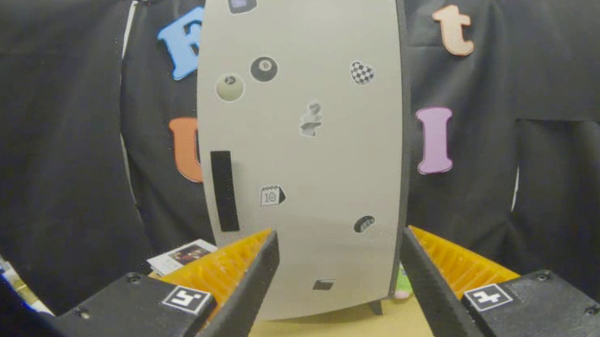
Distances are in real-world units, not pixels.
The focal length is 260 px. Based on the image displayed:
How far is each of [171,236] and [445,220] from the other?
3.976ft

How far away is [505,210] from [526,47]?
813 mm

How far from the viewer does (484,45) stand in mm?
747

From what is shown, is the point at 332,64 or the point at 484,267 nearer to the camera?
the point at 484,267

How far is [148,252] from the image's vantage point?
1.078 metres

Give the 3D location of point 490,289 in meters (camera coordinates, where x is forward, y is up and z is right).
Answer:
(0.069, -0.059, 0.069)

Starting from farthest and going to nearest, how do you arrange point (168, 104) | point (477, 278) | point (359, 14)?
point (168, 104)
point (359, 14)
point (477, 278)

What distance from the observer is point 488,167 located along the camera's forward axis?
0.851 metres

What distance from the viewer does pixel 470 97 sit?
0.819 metres

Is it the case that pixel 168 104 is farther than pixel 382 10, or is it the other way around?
pixel 168 104

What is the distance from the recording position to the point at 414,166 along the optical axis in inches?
36.44

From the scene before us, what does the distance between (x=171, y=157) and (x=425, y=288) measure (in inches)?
43.96

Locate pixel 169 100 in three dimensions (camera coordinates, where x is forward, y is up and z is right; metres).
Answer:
(0.988, 0.310, -0.577)

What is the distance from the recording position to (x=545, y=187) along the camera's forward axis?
0.648 metres

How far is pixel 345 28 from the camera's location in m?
0.312

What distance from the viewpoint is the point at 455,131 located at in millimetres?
865

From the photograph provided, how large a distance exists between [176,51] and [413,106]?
3.367 ft

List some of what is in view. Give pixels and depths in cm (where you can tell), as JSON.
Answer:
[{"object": "dark vertical handle strip", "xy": [224, 190]}, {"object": "printed sheet", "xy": [181, 255], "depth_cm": 79.2}]
